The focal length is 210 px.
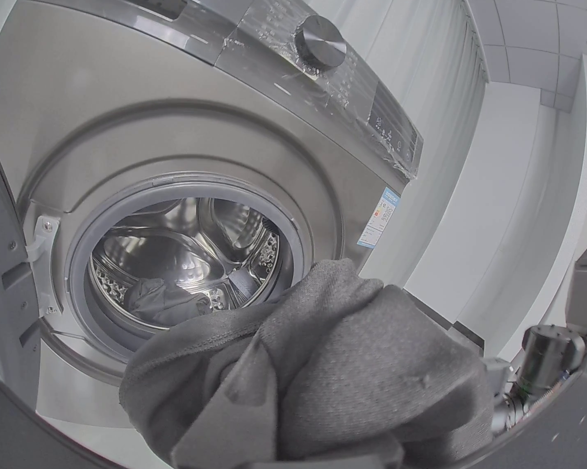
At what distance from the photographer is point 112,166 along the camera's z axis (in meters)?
0.146

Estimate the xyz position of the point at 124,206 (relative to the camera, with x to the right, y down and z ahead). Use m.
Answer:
(-0.154, -0.023, 0.160)

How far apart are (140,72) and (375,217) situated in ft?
1.219

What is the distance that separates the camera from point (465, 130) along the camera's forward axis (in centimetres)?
167.3

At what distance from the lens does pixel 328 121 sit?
0.222 meters

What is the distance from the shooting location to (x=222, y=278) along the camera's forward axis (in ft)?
2.033

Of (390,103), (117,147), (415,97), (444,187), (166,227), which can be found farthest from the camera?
(444,187)

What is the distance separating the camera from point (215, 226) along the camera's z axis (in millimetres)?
531

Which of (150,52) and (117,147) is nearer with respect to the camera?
(150,52)

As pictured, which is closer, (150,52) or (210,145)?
(150,52)

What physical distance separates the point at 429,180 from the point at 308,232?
5.708 ft

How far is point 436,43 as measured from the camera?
96.1 centimetres

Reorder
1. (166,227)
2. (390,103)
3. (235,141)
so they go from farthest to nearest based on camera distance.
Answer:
(166,227), (390,103), (235,141)

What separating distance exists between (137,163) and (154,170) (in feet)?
0.056

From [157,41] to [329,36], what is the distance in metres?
0.164

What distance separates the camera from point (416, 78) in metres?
0.992

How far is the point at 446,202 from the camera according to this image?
2009 mm

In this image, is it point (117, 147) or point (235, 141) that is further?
point (235, 141)

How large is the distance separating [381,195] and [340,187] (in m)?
0.102

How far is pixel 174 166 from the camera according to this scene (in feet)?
0.576

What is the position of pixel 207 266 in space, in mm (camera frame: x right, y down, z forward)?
(-248, 96, 591)

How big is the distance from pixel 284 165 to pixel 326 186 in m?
0.070

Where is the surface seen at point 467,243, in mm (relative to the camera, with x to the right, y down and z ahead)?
(1813, 128, 1876)
